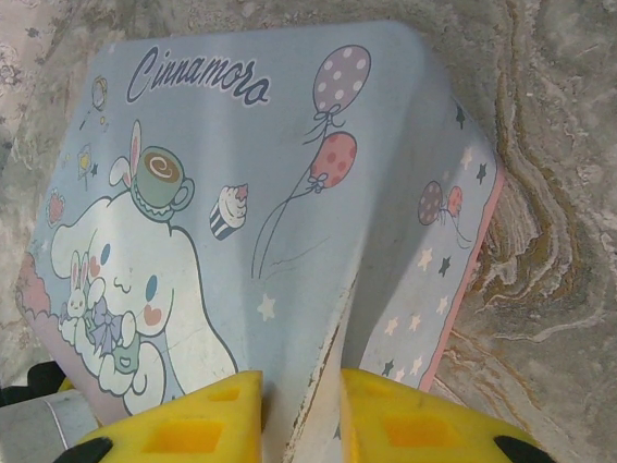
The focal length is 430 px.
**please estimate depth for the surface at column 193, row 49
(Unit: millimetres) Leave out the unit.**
136

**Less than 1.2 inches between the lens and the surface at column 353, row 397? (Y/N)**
N

